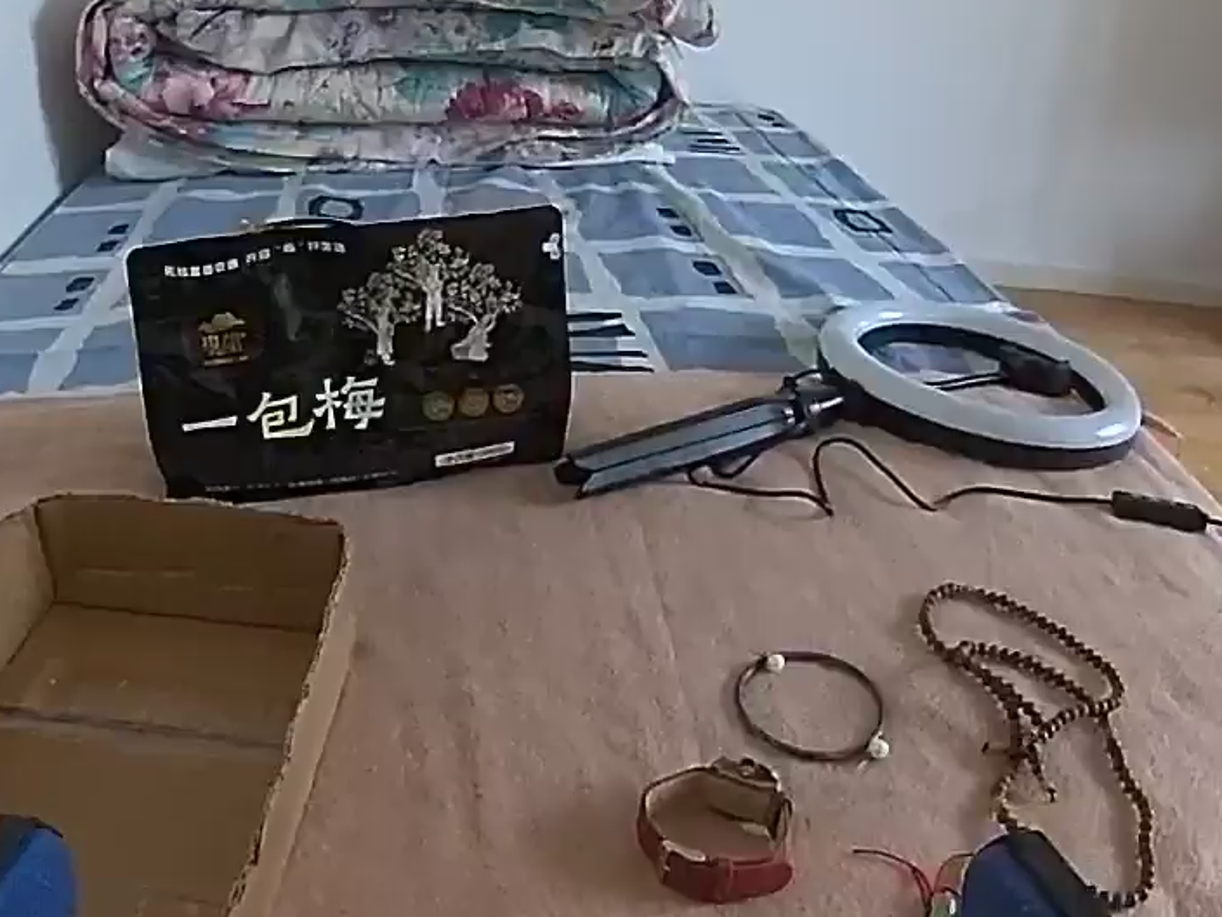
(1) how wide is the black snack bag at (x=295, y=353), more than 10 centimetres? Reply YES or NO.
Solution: YES.
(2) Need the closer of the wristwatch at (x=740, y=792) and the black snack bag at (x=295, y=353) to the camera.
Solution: Should be the wristwatch.
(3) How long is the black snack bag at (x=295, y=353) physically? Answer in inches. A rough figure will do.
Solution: Approximately 9 inches.
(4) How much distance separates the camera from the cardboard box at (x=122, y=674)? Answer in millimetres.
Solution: It's about 456 millimetres away.
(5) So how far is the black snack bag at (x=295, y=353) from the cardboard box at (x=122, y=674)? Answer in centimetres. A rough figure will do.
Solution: That's roughly 20 centimetres.
